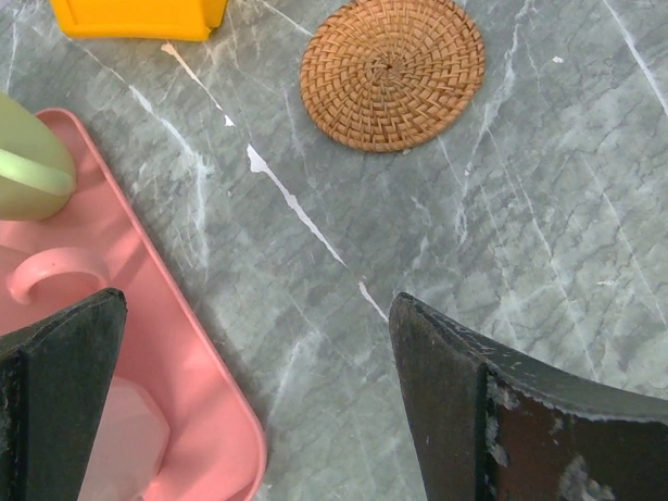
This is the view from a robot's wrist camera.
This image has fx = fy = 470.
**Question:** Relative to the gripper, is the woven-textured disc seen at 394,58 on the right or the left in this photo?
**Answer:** Right.

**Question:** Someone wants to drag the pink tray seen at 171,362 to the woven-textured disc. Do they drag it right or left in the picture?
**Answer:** Right.

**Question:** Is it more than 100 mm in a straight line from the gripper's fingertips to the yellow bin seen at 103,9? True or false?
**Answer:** True.

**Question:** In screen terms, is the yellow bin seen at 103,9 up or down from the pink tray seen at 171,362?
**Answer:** Up.

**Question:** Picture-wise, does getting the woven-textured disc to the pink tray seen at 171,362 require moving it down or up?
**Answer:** Down.

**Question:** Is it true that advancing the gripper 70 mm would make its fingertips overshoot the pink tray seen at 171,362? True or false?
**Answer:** True.

